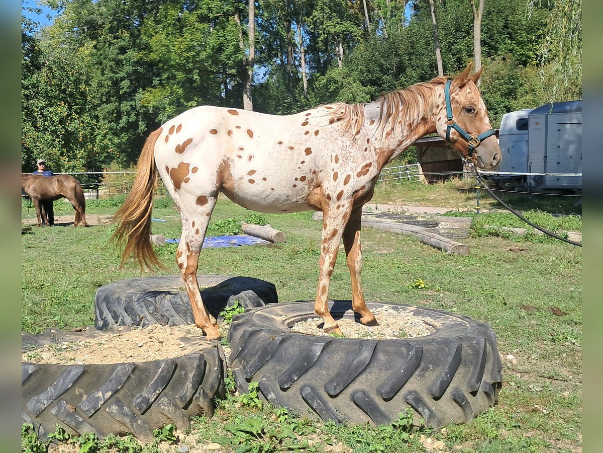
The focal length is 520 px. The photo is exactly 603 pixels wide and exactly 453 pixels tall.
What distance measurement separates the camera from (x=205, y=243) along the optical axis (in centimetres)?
1109

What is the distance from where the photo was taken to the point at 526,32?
33031 millimetres

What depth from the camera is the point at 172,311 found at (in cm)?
480

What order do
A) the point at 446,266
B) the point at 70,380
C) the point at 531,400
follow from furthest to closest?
the point at 446,266 > the point at 531,400 > the point at 70,380

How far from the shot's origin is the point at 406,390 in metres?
3.27

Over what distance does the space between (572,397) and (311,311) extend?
82.8 inches

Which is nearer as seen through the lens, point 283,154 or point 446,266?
point 283,154

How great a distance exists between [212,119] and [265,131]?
0.43 meters

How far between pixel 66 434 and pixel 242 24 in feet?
108

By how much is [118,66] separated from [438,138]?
79.8 feet

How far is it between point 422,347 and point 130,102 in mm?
36162

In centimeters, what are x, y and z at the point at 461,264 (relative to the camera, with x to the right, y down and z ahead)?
(281, 67, 920)

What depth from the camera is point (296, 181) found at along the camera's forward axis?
13.9ft

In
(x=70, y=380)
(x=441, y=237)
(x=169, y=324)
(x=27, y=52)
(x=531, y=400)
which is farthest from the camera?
(x=27, y=52)

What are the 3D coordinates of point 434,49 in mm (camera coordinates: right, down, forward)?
(8681, -11536, 34156)

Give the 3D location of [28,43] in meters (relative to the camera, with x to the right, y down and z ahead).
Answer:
(-12.32, -8.28, 23.64)

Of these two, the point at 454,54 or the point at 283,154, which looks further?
the point at 454,54

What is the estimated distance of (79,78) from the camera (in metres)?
29.9

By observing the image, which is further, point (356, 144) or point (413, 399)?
point (356, 144)

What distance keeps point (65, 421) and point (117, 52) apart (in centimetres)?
3679

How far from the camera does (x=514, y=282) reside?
762 cm

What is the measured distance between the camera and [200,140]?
4145mm

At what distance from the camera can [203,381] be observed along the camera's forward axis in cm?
344
